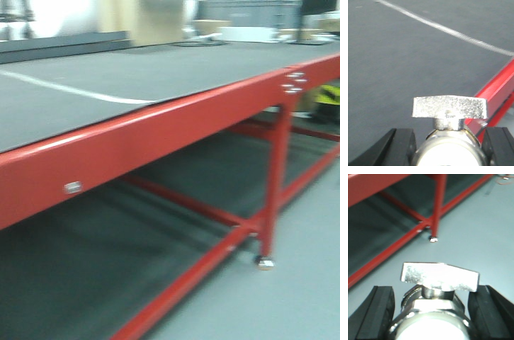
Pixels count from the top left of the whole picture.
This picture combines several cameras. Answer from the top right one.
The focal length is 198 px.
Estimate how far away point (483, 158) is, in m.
0.10
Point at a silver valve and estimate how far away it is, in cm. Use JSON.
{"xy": [449, 157], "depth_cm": 9.2}
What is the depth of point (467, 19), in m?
0.83
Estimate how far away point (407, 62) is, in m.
0.58
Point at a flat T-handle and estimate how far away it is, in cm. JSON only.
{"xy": [449, 107], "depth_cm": 11.5}
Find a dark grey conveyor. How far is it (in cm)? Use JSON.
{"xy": [382, 56], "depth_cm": 60.5}
